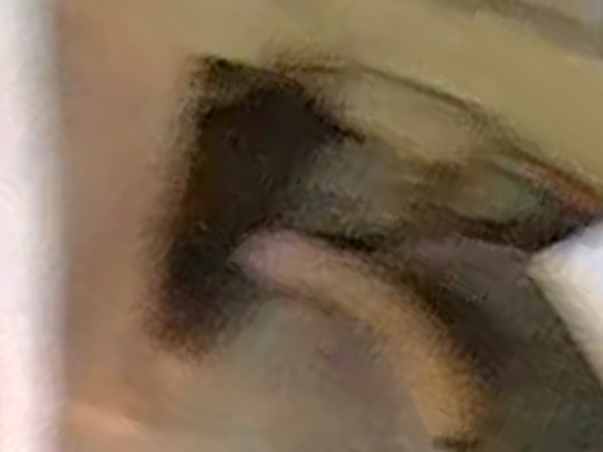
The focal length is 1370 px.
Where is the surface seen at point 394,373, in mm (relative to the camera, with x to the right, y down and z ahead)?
(71, 113, 1041)

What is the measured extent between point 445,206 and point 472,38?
0.670ft

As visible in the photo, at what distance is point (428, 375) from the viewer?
3.414 feet

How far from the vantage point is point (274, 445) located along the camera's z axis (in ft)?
3.54

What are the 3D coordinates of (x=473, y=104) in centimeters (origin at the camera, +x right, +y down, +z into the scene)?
(14.7, -10.4, 116.2)

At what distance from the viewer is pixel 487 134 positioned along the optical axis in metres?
1.18

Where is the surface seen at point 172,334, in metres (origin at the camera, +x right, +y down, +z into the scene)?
(-0.147, 0.125, 1.617)

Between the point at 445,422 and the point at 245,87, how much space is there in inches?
19.23

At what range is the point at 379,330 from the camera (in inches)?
41.08

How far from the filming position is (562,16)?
1.04 meters

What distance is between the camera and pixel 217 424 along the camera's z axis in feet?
5.40

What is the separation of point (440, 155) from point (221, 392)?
543 millimetres

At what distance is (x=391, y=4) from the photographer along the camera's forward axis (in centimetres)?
111.4

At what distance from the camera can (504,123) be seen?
1158 mm

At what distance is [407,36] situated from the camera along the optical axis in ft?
3.72
